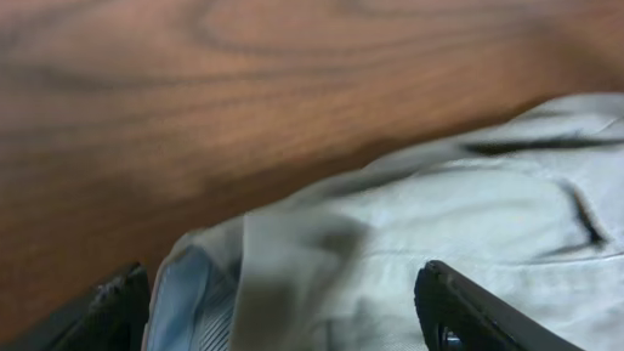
**Question:** Distance between end-effector fingertips and the cloth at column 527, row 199? Round it.
**Answer:** 13 centimetres

